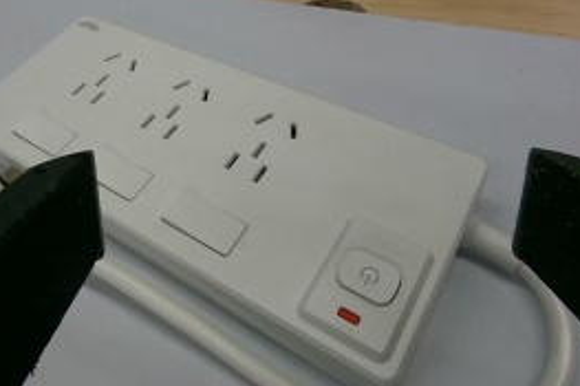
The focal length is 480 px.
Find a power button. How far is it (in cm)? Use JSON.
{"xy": [369, 276], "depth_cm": 14.5}
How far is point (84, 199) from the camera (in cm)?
8.8
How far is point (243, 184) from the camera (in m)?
0.174
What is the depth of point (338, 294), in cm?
14.3
